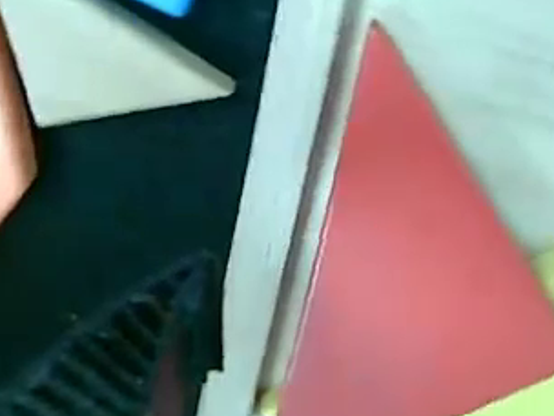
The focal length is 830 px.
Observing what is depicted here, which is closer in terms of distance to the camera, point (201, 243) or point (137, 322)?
point (137, 322)

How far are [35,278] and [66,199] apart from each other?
0.82 inches

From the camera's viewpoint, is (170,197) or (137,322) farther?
(170,197)

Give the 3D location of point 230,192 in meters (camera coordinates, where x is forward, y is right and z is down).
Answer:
(0.163, -0.009, -0.003)

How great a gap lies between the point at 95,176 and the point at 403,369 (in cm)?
7.1

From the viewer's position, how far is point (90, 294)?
177 mm

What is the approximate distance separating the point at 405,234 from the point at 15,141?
0.075 meters

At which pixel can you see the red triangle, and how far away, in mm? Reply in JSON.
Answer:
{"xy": [410, 274], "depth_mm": 158}

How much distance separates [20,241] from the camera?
0.172 meters

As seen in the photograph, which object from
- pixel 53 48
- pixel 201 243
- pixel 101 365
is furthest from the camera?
pixel 201 243

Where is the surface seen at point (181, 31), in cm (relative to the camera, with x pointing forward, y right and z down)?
(14.9, -1.7, -3.2)

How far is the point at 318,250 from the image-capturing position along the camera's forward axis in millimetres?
160

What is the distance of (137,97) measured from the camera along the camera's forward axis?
0.148 metres

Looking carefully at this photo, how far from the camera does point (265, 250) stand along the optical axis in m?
0.164

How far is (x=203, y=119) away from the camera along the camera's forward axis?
0.156m

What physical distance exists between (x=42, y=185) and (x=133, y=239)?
0.021 m

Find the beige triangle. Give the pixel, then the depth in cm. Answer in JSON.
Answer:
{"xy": [79, 52], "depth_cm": 14.5}

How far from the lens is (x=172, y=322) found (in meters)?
0.112

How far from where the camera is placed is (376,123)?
14.9 cm
